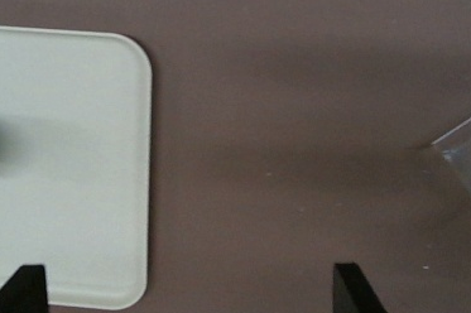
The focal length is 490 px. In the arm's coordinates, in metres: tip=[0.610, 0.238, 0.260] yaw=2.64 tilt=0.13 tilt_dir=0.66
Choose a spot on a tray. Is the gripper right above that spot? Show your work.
Tray: at (53, 215)
Going straight down, the gripper lands at: (228, 85)
Gap right in the picture ≈ -0.168 m
Gap up in the picture ≈ -0.123 m
Picture right, in the arm's axes = (cos(yaw), sin(yaw)) = (cos(2.64), sin(2.64)) = (-0.877, 0.481)
Picture up, in the arm's axes = (-sin(yaw), cos(yaw)) = (-0.481, -0.877)
Move = gap right * picture right + gap up * picture up = -0.168 * (-0.877, 0.481) + (-0.123) * (-0.481, -0.877) = (0.206, 0.027) m
New position = tip + move = (0.610, 0.238) + (0.206, 0.027) = (0.816, 0.265) m
Distance to move = sqrt(0.206^2 + 0.027^2) = 0.208 m
Lined up (within 0.02 m)? 0.208 >= 0.02, so no
